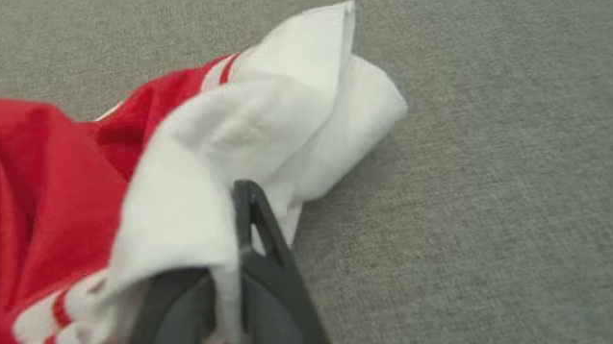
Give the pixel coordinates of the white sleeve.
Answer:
(268,103)

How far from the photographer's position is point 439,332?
5.35 inches

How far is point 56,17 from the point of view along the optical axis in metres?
0.24

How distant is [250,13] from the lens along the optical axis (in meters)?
0.23

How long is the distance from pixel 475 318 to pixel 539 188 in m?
0.05

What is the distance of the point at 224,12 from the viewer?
0.771 feet

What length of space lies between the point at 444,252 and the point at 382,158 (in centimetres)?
3.8

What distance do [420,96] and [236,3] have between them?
0.11 m

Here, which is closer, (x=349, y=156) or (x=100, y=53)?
(x=349, y=156)

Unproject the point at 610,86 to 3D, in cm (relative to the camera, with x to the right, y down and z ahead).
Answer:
(11.0, -3.2, 19.5)

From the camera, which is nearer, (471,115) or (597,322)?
(597,322)

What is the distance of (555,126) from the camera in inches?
7.15

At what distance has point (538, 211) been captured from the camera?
0.522 ft

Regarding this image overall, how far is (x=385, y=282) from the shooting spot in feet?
0.47

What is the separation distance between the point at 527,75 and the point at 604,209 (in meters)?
0.06

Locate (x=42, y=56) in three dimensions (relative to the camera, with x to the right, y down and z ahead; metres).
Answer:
(-0.130, -0.058, 0.214)

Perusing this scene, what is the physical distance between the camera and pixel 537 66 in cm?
20.2
